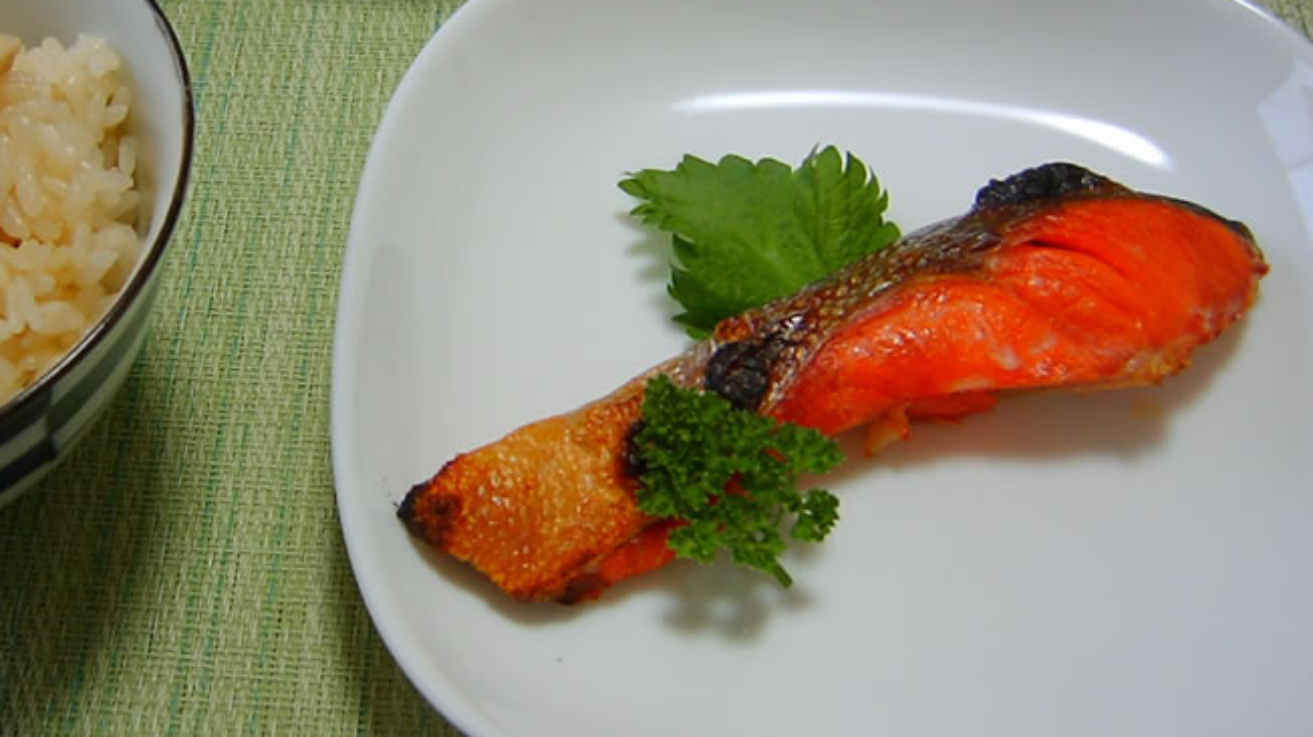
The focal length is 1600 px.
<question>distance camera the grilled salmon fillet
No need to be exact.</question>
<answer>Around 28 centimeters.</answer>
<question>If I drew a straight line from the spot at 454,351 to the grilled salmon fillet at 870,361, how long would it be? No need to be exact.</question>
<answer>Around 8 centimeters.</answer>
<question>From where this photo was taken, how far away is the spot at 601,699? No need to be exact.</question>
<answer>Around 27 centimeters.</answer>
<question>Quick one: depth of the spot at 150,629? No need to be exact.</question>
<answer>Around 29 centimeters.</answer>
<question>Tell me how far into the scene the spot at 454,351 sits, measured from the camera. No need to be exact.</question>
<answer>Around 30 centimeters.</answer>
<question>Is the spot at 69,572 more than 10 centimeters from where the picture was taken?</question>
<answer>Yep.</answer>
